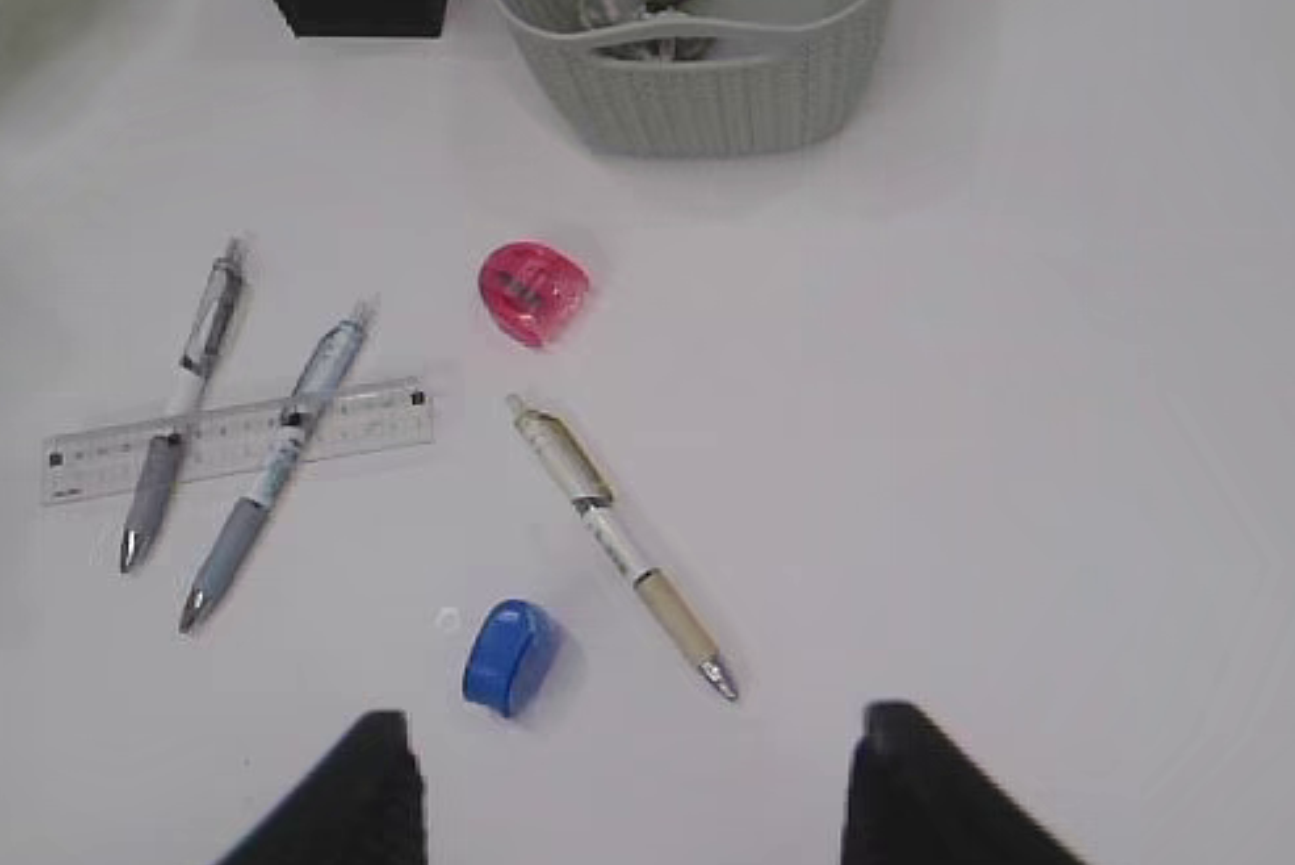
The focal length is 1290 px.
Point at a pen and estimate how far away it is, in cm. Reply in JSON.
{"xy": [545, 432], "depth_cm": 49.7}
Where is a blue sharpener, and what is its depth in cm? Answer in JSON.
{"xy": [516, 642], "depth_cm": 44.1}
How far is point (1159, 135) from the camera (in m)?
0.510
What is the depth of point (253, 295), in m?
0.550
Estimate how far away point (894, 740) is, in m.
0.108
